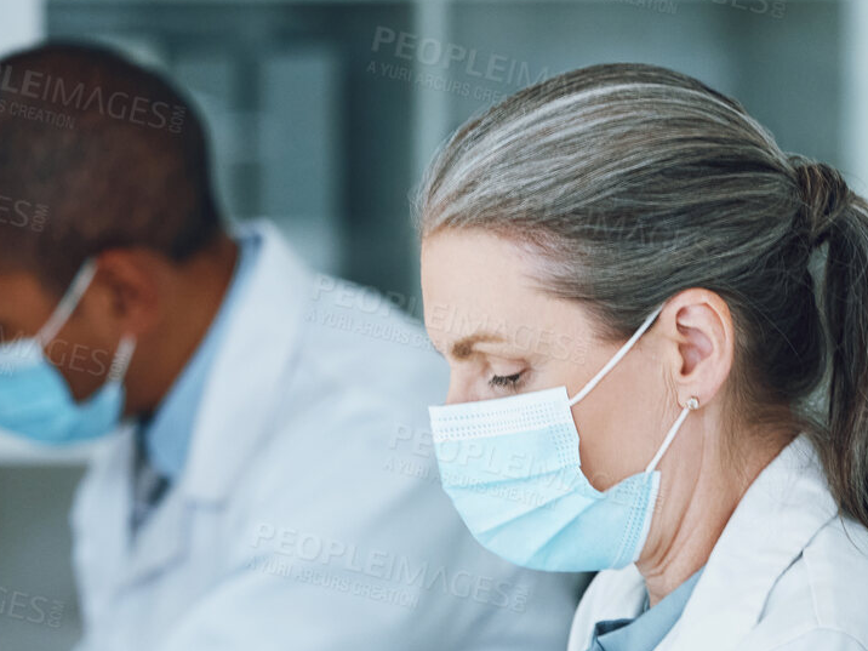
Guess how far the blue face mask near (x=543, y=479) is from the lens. The blue face mask near (x=543, y=479) sits about 1432 millimeters away.
